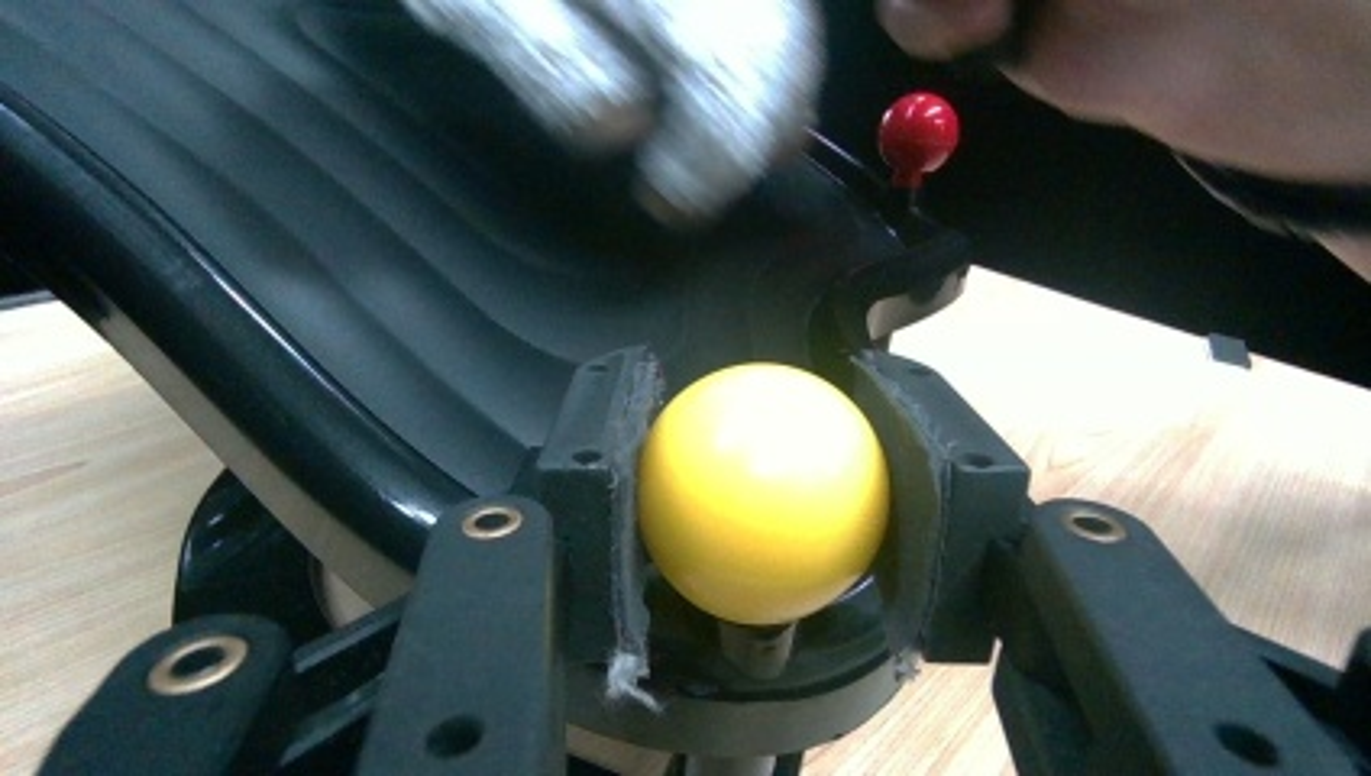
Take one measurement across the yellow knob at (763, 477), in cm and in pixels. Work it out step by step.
True span ≈ 3.4 cm
Edge pixels: (763, 363), (763, 625)
Apparent span = 625 − 363 = 262 px
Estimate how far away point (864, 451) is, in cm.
9.0
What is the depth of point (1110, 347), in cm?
45.4
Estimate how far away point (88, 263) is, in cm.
8.3
